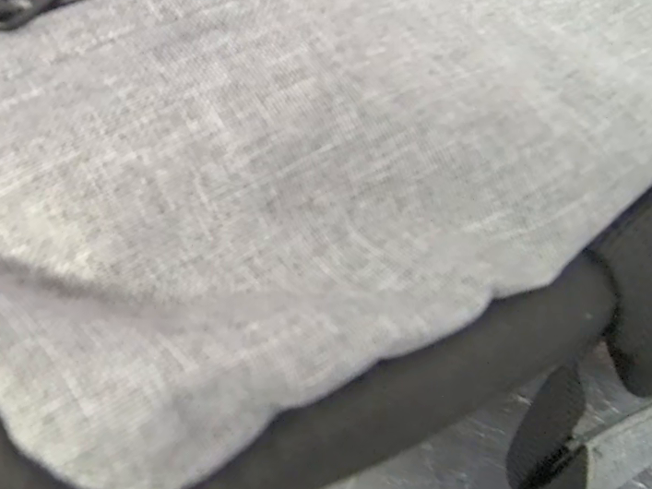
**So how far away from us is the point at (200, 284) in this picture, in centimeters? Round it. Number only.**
8

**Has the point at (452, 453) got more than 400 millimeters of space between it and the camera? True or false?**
false

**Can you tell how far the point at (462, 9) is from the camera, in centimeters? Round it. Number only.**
13

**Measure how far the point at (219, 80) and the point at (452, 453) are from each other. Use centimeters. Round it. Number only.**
18

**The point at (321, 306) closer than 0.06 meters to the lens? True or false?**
false

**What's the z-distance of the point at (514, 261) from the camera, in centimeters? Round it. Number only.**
10

